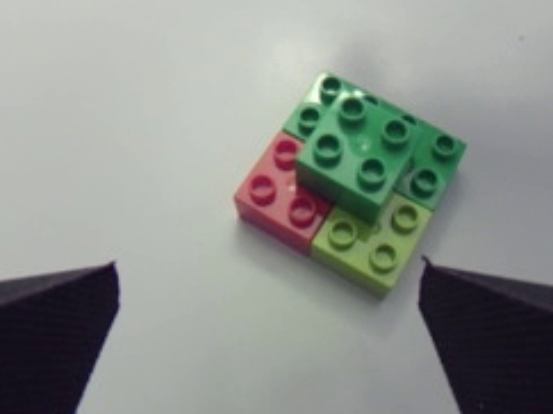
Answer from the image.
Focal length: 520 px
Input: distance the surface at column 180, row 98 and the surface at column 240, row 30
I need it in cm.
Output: 4.4
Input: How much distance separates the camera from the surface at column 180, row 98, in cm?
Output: 21.6
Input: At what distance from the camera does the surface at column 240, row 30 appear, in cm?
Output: 22.9
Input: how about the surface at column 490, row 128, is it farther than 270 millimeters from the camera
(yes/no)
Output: no
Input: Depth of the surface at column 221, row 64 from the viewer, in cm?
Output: 22.2
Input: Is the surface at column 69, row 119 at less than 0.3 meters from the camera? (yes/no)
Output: yes
